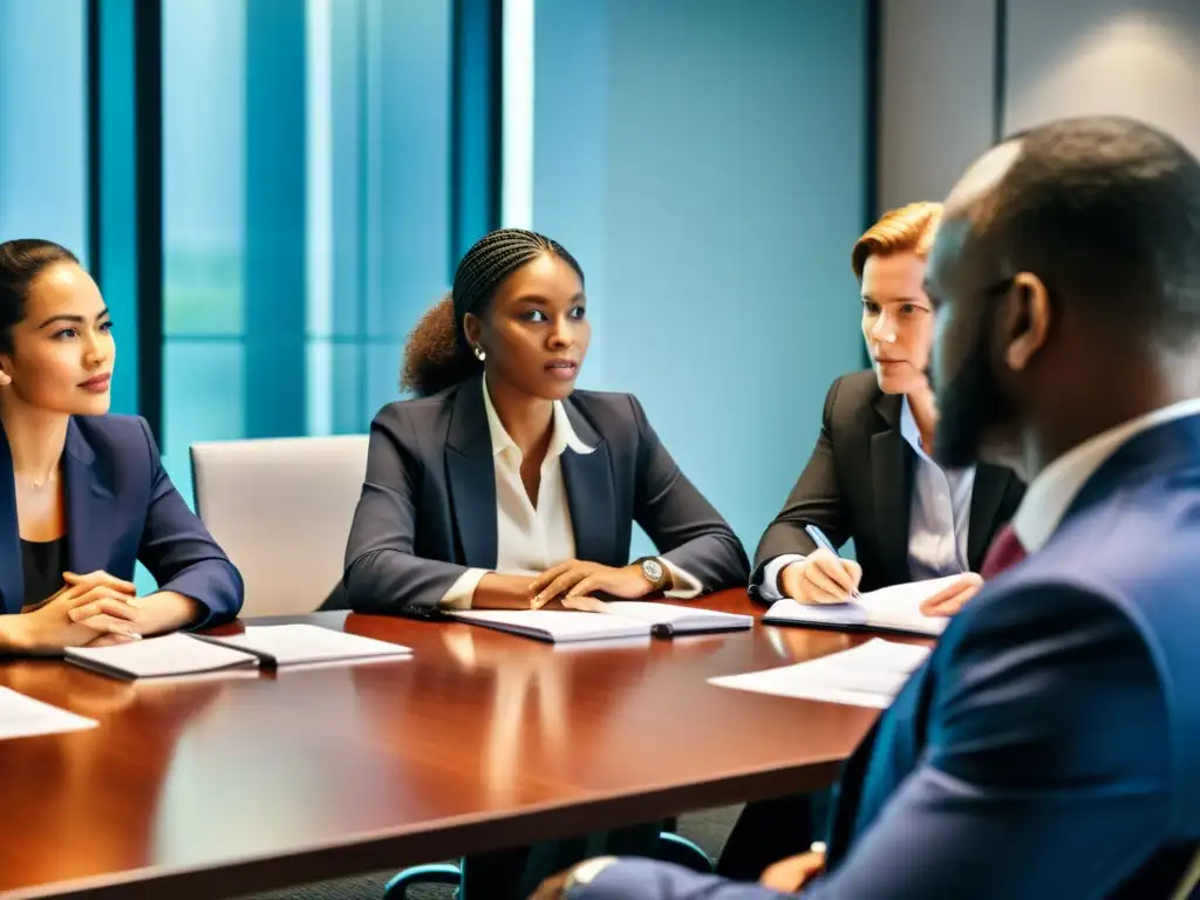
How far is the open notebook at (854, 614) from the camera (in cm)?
253.5
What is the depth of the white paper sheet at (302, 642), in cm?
223.8
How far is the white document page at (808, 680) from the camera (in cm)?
202.3
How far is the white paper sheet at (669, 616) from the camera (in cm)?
254.5
